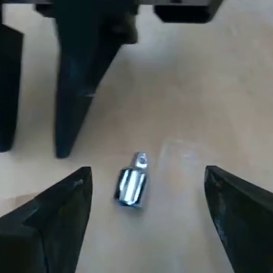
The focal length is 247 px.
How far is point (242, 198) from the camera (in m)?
0.080
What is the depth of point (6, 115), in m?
0.132
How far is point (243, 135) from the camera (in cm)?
13.0
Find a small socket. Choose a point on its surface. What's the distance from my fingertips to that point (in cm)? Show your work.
Where the fingertips would meet: at (150, 177), depth ~ 10.9 cm
Small socket: at (132, 186), depth ~ 12.0 cm
Forward = object depth - fingertip depth = 12.0 - 10.9 = 1.1 cm
Right of the fingertips ~ -0.8 cm
Down from the fingertips ~ 0.6 cm
Distance = sqrt(forward**2 + right**2 + down**2) = sqrt(1.1**2 + (-0.8)**2 + 0.6**2) = 1.5 cm
